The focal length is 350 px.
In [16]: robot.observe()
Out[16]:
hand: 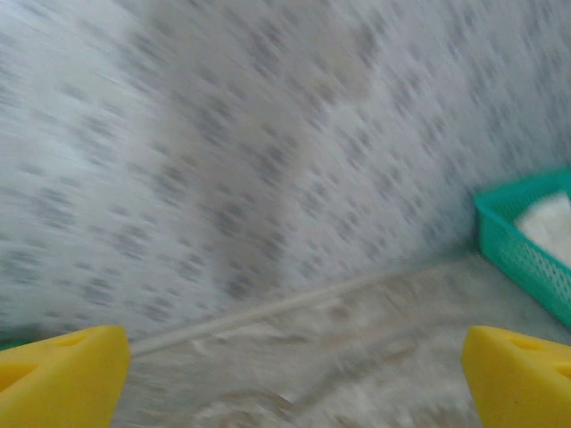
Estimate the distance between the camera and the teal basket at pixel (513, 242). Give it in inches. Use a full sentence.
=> The distance from the camera to the teal basket at pixel (513, 242) is 20.4 inches.
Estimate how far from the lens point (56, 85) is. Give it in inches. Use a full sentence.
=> The range from the camera to point (56, 85) is 11.5 inches.
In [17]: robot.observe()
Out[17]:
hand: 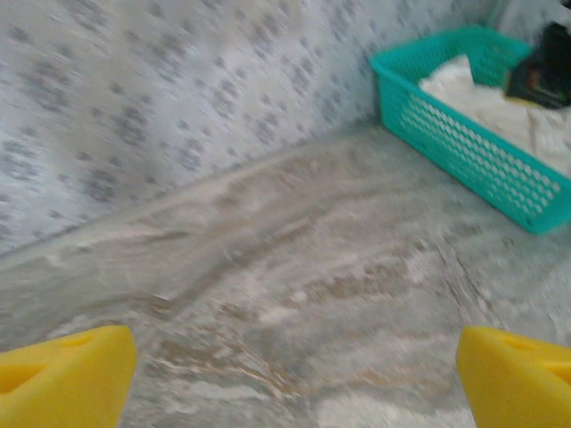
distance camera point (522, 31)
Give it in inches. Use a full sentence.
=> Point (522, 31) appears at a camera distance of 22.5 inches.
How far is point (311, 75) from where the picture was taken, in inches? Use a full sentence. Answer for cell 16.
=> Point (311, 75) sits 14.4 inches from the camera.
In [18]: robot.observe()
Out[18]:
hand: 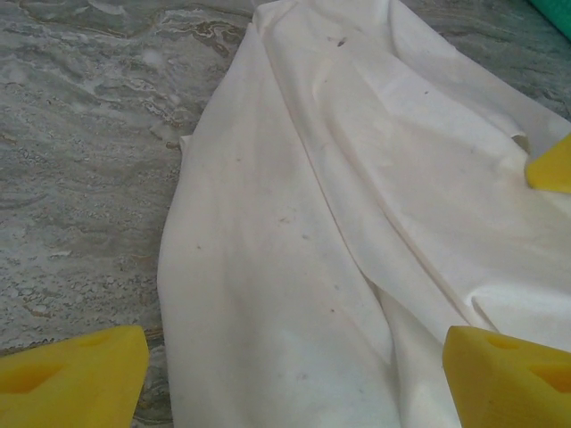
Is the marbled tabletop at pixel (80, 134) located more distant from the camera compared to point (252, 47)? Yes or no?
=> no
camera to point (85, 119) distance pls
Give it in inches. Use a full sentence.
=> The distance from the camera to point (85, 119) comes out to 8.9 inches.
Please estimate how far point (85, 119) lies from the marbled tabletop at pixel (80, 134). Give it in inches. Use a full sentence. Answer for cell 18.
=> A straight line from point (85, 119) to the marbled tabletop at pixel (80, 134) would be 0.5 inches long.
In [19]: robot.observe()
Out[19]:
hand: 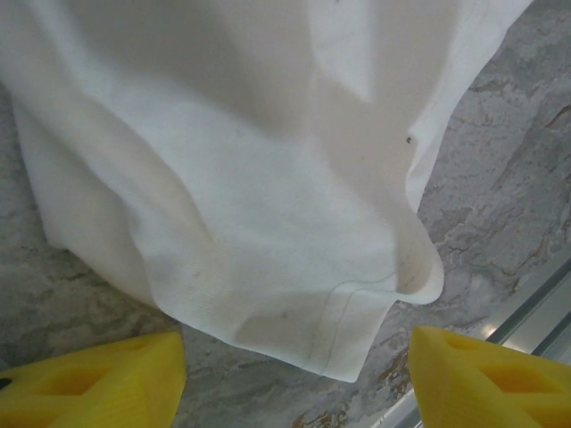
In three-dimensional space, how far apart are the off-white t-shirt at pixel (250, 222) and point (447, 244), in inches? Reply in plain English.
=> Straight-line distance, the off-white t-shirt at pixel (250, 222) to point (447, 244): 3.4 inches.
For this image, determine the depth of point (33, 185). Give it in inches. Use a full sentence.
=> The depth of point (33, 185) is 2.8 inches.
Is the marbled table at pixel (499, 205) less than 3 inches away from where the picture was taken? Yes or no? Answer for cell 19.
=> no
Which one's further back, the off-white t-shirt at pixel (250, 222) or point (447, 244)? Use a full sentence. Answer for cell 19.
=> Between the off-white t-shirt at pixel (250, 222) and point (447, 244), the one lying at greater depth is point (447, 244).
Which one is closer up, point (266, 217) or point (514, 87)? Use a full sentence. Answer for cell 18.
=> Of point (266, 217) and point (514, 87), nearest the camera position is point (266, 217).
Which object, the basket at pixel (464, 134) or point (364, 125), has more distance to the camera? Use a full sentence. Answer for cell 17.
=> Between the basket at pixel (464, 134) and point (364, 125), the greater distance from the camera belongs to point (364, 125).
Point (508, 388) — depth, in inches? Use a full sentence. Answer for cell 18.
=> The distance from the camera to point (508, 388) comes out to 2.6 inches.
